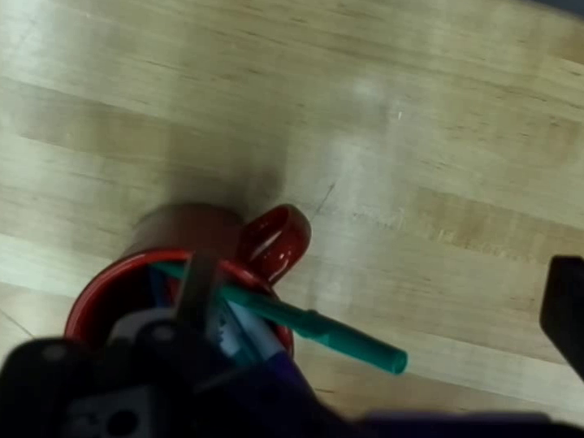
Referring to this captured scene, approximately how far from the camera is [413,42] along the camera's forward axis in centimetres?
28.8

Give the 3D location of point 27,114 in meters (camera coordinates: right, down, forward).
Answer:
(-0.128, -0.050, 0.285)

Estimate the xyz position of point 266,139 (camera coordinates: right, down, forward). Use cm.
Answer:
(-1.3, -4.0, 29.6)

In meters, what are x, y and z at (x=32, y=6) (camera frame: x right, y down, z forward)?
(-0.120, -0.098, 0.270)

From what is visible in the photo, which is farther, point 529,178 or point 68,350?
point 529,178

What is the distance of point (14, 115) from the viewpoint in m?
0.285

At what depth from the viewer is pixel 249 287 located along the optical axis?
224mm

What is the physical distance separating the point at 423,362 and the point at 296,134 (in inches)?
5.91

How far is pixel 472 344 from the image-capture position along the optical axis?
13.41 inches

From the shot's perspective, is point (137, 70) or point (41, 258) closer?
point (137, 70)

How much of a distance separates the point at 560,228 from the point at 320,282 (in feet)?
0.430

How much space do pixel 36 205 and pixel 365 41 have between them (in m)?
0.183

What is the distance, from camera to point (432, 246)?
12.62 inches

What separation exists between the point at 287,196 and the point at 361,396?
0.127 metres

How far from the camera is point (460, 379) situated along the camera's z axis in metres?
0.347

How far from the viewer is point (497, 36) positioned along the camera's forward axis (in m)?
0.290

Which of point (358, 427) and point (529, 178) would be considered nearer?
point (358, 427)

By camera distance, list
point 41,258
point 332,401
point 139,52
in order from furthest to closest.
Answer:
point 332,401 > point 41,258 > point 139,52

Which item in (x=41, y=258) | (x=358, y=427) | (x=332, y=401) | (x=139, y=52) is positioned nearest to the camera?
(x=358, y=427)

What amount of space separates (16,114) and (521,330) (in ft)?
0.954

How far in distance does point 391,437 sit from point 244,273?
140mm

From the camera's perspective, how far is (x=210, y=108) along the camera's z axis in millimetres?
290

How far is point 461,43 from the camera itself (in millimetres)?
290
